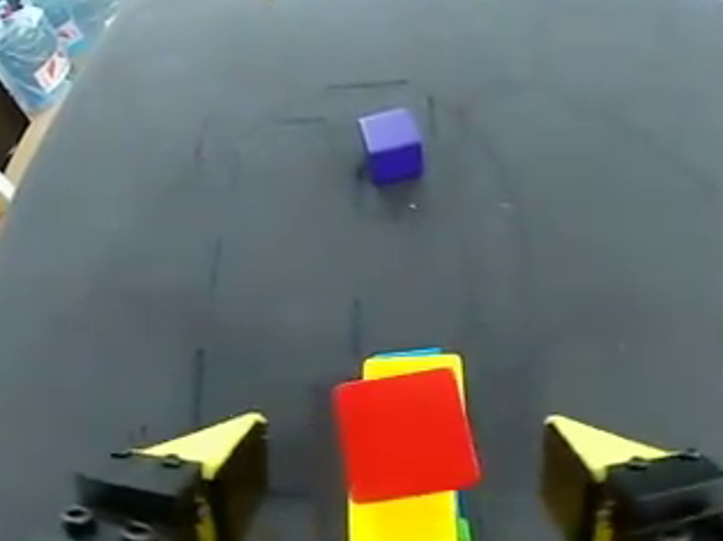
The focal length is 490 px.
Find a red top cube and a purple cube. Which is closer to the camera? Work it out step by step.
Red top cube: pixel (404, 427), depth ≈ 11.3 cm
Purple cube: pixel (392, 134), depth ≈ 27.1 cm
Comparison: 11.3 < 27.1
Closer: red top cube
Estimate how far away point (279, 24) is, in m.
0.386
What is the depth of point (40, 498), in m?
0.196
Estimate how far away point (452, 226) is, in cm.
27.4
